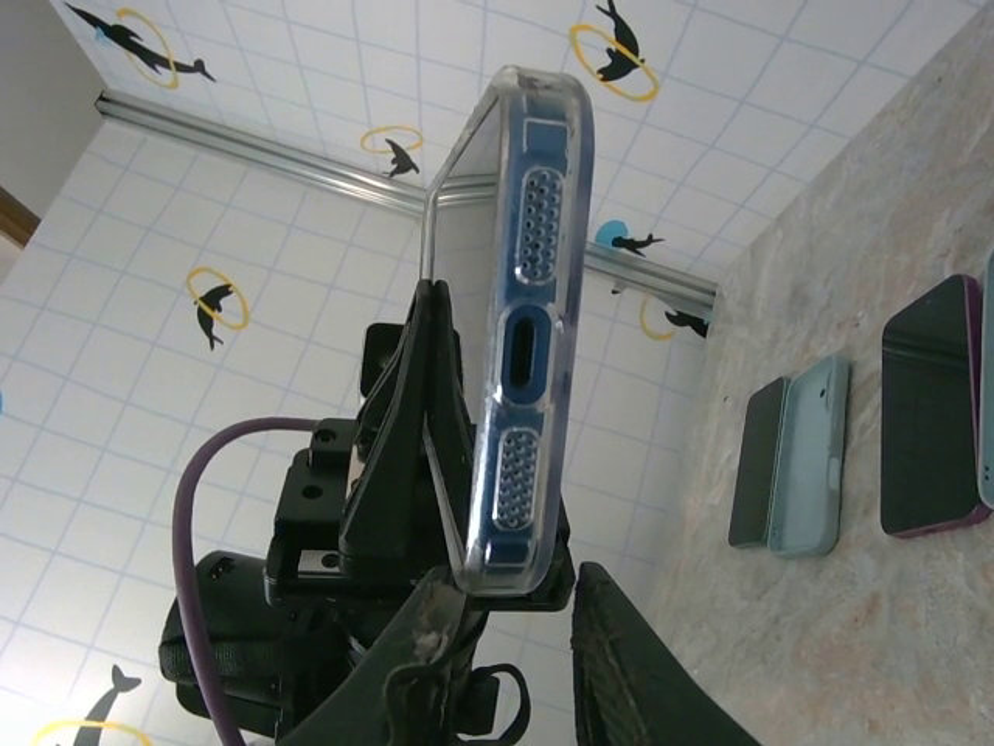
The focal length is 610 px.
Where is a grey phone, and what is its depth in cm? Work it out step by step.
Position in the image: (760, 463)
Edges: (746, 545), (768, 384)
Size in the image = √((768 - 746)² + (545 - 384)²) = 162 px
Physical size ≈ 14.7 cm
Depth = focal length · physical size / size in the image = 610 · 14.7 / 162 = 55.4 cm
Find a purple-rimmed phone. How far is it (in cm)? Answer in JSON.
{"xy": [932, 407], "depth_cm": 33.5}
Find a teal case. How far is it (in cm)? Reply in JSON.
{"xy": [816, 456], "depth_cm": 45.0}
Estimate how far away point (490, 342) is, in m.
0.080
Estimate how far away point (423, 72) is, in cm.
67.9
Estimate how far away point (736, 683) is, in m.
0.460
